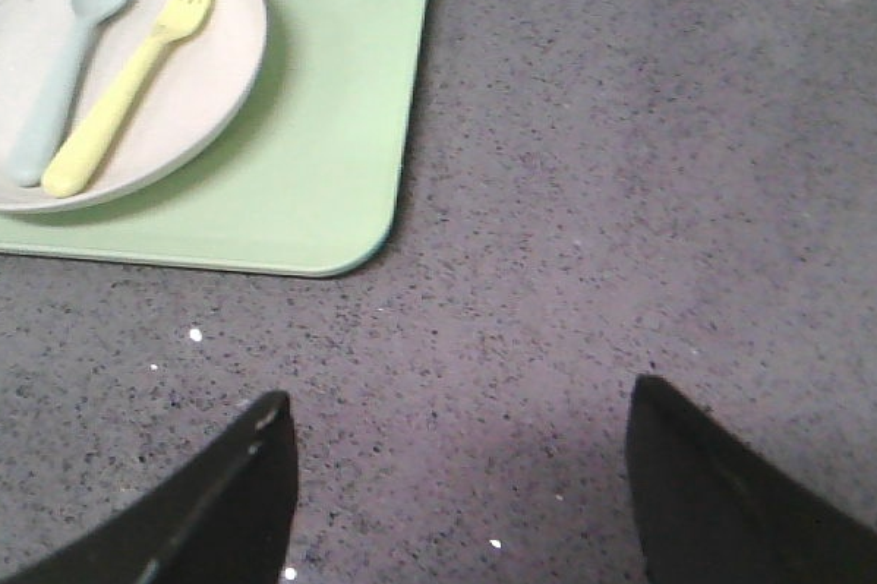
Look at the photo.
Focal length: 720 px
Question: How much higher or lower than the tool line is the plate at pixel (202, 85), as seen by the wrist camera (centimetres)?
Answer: 1.3cm up

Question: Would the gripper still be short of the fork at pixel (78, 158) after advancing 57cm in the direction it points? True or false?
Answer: False

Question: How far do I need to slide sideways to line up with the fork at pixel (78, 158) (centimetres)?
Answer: 19.0cm to the left

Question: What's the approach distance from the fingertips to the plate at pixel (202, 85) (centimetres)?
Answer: 29.3cm

